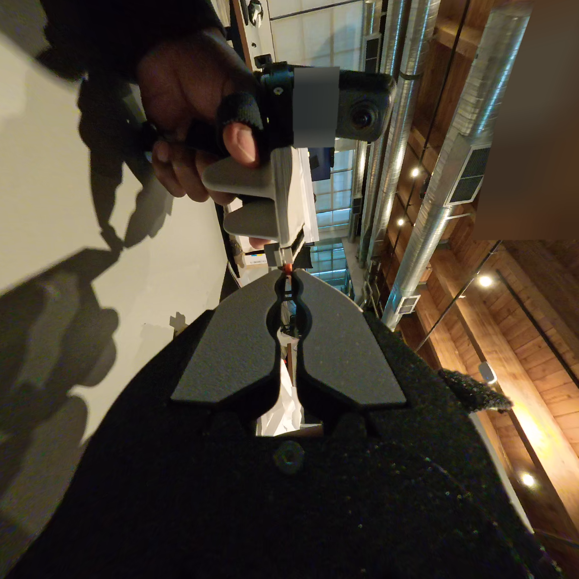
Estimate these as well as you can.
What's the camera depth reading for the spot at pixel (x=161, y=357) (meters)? 0.075
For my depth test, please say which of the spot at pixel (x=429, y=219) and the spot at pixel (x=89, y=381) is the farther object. spot at pixel (x=429, y=219)
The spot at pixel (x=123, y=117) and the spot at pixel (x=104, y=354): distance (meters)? 0.172
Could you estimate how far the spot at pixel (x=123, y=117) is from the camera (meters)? 0.181
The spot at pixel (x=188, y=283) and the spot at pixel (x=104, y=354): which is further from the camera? spot at pixel (x=188, y=283)
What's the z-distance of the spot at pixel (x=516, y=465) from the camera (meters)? 3.365
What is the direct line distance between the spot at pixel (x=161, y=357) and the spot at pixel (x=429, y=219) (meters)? 3.824
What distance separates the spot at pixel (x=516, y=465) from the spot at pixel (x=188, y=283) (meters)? 5.123
